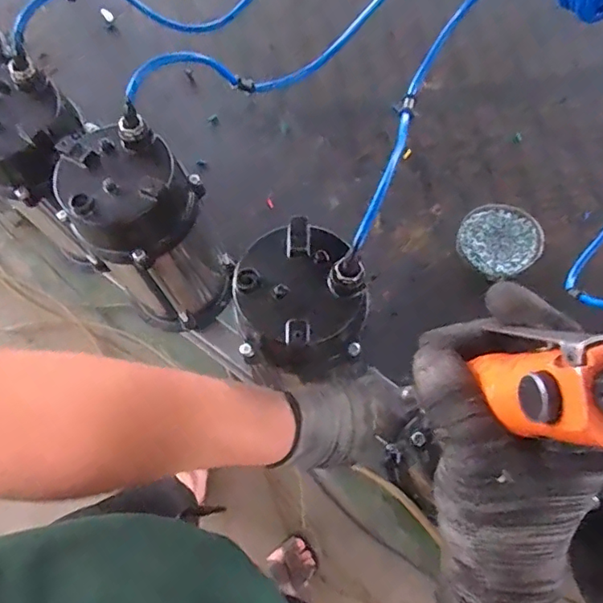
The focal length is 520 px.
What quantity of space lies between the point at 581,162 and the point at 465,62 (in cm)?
25.4

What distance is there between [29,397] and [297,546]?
1.160 m

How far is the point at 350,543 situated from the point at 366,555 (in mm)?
50

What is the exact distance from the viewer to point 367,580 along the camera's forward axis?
1.330m

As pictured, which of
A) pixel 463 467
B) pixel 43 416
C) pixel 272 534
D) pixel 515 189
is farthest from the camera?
pixel 272 534

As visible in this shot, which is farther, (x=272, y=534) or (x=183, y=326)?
(x=272, y=534)

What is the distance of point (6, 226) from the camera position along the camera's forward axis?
1.590 metres

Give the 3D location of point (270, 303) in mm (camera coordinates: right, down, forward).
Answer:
(-26, 2, 441)

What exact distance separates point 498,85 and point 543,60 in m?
0.101

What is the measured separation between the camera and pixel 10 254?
1565 millimetres

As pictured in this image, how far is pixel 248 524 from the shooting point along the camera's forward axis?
59.43 inches

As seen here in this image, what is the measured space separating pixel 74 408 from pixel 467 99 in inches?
29.75

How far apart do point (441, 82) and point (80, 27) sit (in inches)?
24.11

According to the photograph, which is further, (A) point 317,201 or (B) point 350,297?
(A) point 317,201

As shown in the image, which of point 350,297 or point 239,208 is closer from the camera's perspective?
point 350,297

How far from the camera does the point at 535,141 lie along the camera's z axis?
31.18 inches

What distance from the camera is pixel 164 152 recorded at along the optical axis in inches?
19.33

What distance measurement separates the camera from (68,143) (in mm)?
488

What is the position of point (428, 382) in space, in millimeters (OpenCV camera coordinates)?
(61, 39, 252)

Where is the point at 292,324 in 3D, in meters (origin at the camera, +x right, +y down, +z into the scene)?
(-0.007, 0.018, 0.421)

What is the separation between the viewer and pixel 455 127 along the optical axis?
801 mm

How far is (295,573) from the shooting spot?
1299 millimetres

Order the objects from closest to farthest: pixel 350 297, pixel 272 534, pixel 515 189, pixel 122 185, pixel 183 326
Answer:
1. pixel 350 297
2. pixel 122 185
3. pixel 183 326
4. pixel 515 189
5. pixel 272 534
